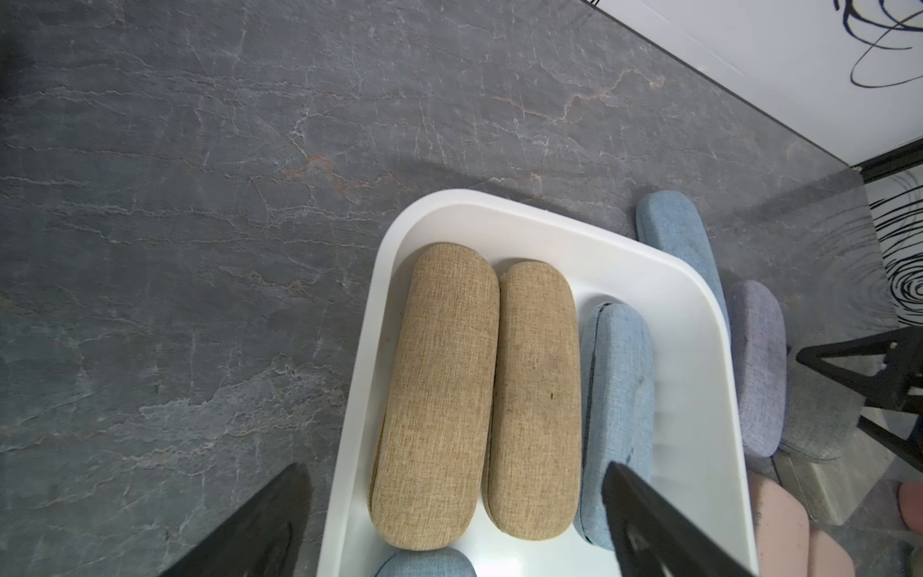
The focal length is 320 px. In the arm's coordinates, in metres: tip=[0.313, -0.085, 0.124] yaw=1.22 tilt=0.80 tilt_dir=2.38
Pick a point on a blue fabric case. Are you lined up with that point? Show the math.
Blue fabric case: pixel (617, 349)
Where the gripper would land if lowered straight down: (400, 432)
Gap right in the image: about 0.156 m
Gap up in the image: about 0.043 m
Image right, in the arm's axes = (cos(yaw), sin(yaw)) = (cos(1.22), sin(1.22)) = (0.344, 0.939)
Image up, in the arm's axes = (-sin(yaw), cos(yaw)) = (-0.939, 0.344)
Move = gap right * image right + gap up * image up = 0.156 * (0.344, 0.939) + 0.043 * (-0.939, 0.344) = (0.013, 0.161) m
Goal = tip + move = (0.313, -0.085) + (0.013, 0.161) = (0.326, 0.076) m
Length of the move = sqrt(0.013^2 + 0.161^2) = 0.162 m
Lined up (within 0.02 m)? 0.162 >= 0.02, so no
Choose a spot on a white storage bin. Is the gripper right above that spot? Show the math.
White storage bin: pixel (607, 265)
Where the gripper would land if lowered straight down: (400, 432)
Gap right in the image: about 0.137 m
Gap up in the image: about 0.096 m
Image right, in the arm's axes = (cos(yaw), sin(yaw)) = (cos(1.22), sin(1.22)) = (0.344, 0.939)
Image up, in the arm's axes = (-sin(yaw), cos(yaw)) = (-0.939, 0.344)
Move = gap right * image right + gap up * image up = 0.137 * (0.344, 0.939) + 0.096 * (-0.939, 0.344) = (-0.043, 0.162) m
Goal = tip + move = (0.313, -0.085) + (-0.043, 0.162) = (0.270, 0.077) m
Length of the move = sqrt((-0.043)^2 + 0.162^2) = 0.168 m
Lined up (within 0.02 m)? 0.168 >= 0.02, so no
